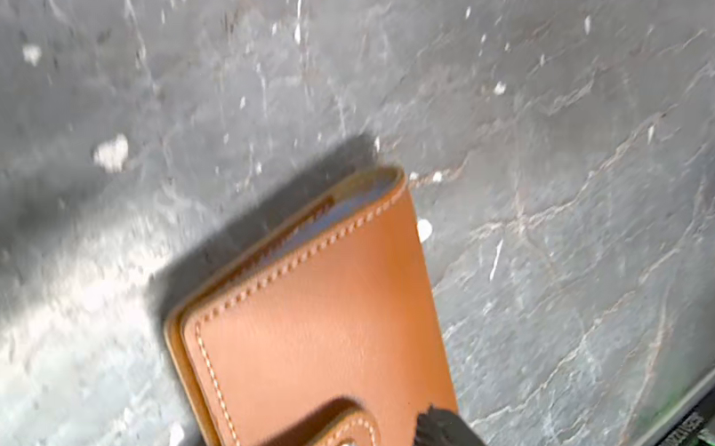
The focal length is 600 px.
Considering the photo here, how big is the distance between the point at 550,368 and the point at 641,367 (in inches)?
3.55

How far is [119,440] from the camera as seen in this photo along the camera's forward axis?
0.14m

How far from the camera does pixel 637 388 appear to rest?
0.36 meters

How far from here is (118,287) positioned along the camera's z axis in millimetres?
133

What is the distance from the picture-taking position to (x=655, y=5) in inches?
11.49

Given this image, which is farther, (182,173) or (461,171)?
(461,171)

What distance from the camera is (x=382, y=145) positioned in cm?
18.6

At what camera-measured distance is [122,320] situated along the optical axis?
136 mm

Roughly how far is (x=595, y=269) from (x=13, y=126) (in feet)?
0.85

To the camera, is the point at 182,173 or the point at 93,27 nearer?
the point at 93,27

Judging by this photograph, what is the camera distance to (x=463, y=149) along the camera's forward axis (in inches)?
8.46

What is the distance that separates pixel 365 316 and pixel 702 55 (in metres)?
0.26

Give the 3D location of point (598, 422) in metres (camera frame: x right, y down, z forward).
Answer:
(0.105, 0.083, 0.334)

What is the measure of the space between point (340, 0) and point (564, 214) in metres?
0.15

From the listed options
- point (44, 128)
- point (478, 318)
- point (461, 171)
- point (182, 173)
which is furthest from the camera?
point (478, 318)

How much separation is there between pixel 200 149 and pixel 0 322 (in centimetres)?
5.7

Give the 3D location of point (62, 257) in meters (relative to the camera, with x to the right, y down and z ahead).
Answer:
(-0.064, 0.008, 0.121)

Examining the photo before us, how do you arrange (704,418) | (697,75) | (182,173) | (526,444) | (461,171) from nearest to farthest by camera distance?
1. (182,173)
2. (461,171)
3. (526,444)
4. (697,75)
5. (704,418)

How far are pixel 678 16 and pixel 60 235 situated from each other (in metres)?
0.30

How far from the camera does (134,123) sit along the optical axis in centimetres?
12.6

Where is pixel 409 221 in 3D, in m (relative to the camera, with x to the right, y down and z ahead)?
(0.012, -0.001, 0.175)

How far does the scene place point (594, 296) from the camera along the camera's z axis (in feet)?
1.00

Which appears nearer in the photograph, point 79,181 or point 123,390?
point 79,181
